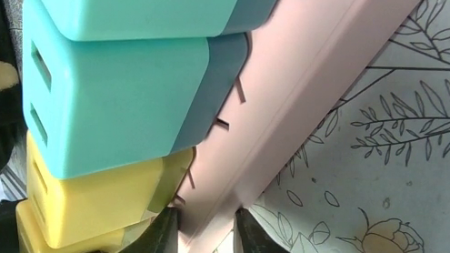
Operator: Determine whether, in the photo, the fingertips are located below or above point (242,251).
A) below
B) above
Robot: B
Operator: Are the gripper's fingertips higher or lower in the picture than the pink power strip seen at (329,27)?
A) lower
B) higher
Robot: A
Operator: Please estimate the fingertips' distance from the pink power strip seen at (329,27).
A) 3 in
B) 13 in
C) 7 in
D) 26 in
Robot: A
